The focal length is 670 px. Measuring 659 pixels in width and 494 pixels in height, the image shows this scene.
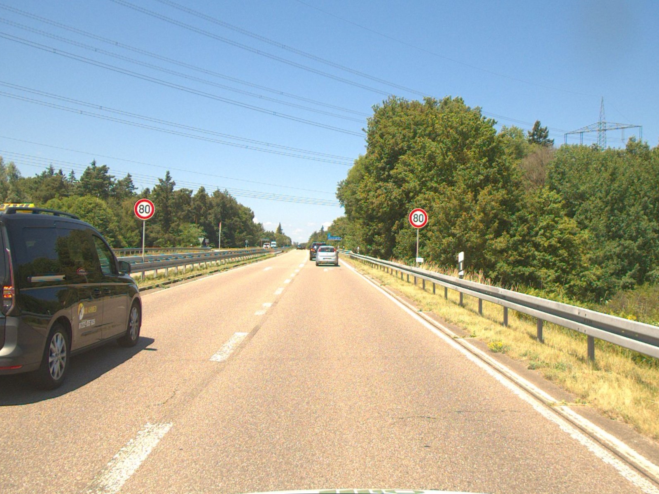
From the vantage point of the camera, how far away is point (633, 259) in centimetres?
5577

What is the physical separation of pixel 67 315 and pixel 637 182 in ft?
195

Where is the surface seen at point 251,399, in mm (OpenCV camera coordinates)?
(-782, 1460, 6692)

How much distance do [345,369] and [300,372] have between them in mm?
605

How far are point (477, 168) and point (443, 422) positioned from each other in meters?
37.2

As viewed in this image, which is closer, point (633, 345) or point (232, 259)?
point (633, 345)

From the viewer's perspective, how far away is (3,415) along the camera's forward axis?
5.85 meters

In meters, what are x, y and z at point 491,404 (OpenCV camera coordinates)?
(1.59, 1.48, 6.55)

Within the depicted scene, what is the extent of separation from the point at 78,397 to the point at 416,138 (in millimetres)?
46998

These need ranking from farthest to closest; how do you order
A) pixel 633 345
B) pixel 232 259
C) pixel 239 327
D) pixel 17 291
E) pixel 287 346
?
pixel 232 259 > pixel 239 327 > pixel 287 346 > pixel 633 345 > pixel 17 291

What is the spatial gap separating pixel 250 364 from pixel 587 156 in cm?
6171

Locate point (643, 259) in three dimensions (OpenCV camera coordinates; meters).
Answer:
(26.52, 1.02, 55.91)

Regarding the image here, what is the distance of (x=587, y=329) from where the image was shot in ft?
27.7

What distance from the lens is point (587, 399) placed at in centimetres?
661

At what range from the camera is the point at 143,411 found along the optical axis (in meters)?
6.16

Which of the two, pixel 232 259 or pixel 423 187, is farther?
pixel 232 259

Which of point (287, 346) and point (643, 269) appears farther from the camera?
point (643, 269)

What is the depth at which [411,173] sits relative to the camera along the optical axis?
45983 millimetres

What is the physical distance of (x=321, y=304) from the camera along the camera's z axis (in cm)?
1779

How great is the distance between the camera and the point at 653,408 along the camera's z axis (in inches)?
243

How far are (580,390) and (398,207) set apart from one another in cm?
4306

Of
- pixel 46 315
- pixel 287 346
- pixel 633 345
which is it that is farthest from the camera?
pixel 287 346

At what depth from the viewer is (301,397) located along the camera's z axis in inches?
269
